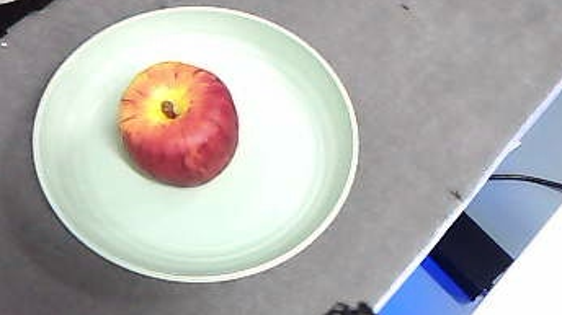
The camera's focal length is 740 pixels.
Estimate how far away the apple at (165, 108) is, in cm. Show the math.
True size ≈ 7.4 cm
Opposite edges: (134, 77), (224, 167)
Size in pixels = √((224 - 134)² + (167 - 77)²) = 127 px
Depth = focal length × true size / size in pixels = 740 × 7.4 / 127 = 43.1 cm
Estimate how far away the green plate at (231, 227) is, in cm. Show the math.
True size ≈ 19.9 cm
Opposite edges: (33, 144), (356, 144)
Size in pixels = 356 - 33 = 323 px
Depth = focal length × true size / size in pixels = 740 × 19.9 / 323 = 45.6 cm
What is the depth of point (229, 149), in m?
0.457
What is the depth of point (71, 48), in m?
0.514
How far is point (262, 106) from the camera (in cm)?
50.5
